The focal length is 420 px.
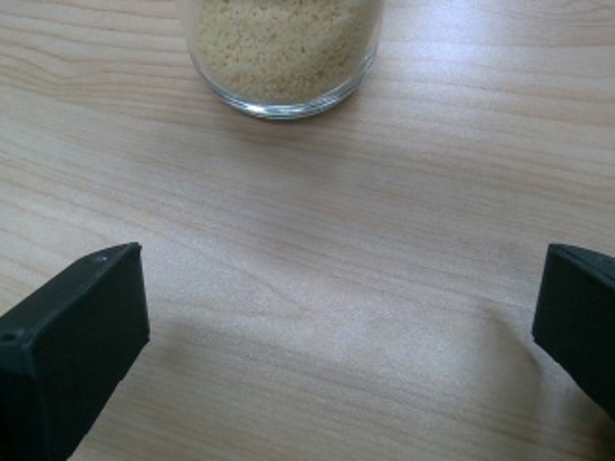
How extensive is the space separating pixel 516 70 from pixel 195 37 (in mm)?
109

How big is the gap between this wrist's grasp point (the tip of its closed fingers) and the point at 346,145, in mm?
38

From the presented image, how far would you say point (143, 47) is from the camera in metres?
0.15

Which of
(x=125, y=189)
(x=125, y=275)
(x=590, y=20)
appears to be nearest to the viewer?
(x=125, y=275)

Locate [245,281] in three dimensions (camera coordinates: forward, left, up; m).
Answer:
(0.110, 0.016, -0.013)

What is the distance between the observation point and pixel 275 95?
0.387ft

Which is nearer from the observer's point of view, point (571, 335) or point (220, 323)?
point (571, 335)

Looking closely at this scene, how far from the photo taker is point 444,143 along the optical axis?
0.13 m

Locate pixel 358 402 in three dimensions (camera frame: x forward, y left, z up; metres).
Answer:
(0.095, -0.012, -0.039)

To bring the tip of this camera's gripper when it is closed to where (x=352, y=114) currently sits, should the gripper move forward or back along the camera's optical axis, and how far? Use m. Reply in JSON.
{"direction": "forward", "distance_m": 0.025}

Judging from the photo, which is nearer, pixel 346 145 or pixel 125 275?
pixel 125 275

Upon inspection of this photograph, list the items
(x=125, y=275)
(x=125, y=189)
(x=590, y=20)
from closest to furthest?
1. (x=125, y=275)
2. (x=125, y=189)
3. (x=590, y=20)

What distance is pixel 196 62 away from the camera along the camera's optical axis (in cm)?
12.5

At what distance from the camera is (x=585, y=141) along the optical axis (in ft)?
0.43

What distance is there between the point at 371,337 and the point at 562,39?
135 millimetres

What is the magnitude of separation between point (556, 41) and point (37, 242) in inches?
7.34

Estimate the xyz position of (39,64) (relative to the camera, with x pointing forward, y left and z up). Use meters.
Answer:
(0.150, 0.098, 0.061)

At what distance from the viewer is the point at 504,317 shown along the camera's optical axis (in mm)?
104

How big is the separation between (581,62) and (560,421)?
123 millimetres

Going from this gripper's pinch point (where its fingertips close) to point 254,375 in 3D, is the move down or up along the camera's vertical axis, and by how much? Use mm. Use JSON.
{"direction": "down", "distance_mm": 28}

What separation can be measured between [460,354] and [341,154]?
66mm

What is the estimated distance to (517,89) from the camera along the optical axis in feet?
0.47

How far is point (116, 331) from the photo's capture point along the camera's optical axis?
7.1 centimetres

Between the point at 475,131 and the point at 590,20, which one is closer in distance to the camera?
the point at 475,131

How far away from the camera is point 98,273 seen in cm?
6.8

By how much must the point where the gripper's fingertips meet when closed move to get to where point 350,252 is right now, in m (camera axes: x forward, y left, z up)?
(0.001, -0.004, 0.000)
